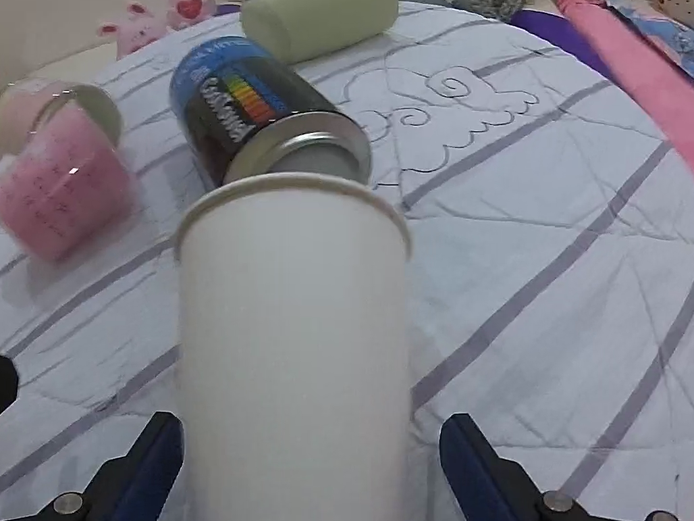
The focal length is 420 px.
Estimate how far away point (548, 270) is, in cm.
14.8
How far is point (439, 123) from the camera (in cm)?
20.7
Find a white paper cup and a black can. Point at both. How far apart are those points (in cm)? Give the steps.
White paper cup: at (292, 305), depth ≈ 9.0 cm
Black can: at (251, 115), depth ≈ 13.5 cm
Offset across the image ≈ 7.0 cm
Depth offset = 13.5 − 9.0 = 4.5 cm
Straight-line distance = √(offset across the image² + depth offset²) = √(7.0² + 4.5²) = 8.3 cm
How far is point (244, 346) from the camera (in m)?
0.089
